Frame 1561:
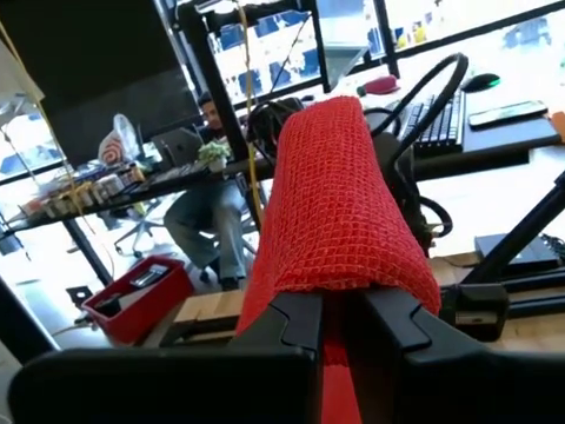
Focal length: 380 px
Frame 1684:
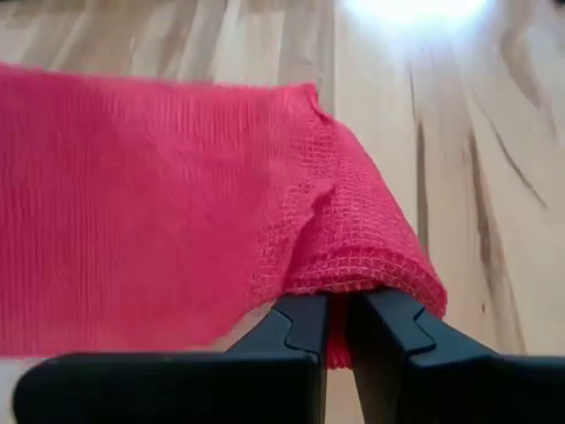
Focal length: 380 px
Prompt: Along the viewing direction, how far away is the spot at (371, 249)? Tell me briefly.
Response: That's 0.09 meters.

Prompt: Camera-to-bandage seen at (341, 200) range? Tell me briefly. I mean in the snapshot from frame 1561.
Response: About 0.11 meters.

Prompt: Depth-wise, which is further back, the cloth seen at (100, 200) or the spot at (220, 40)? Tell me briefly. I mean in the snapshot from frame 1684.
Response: The spot at (220, 40) is deeper.

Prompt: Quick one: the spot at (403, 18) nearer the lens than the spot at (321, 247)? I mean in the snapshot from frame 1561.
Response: no

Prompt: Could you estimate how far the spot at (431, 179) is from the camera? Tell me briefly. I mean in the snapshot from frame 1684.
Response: The spot at (431, 179) sits about 0.23 meters away.

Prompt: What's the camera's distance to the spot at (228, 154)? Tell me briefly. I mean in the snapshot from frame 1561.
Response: Roughly 1.88 meters from the viewpoint.

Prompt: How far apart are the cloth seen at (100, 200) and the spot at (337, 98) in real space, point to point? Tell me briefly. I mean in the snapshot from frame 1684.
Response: That's roughly 0.19 meters.

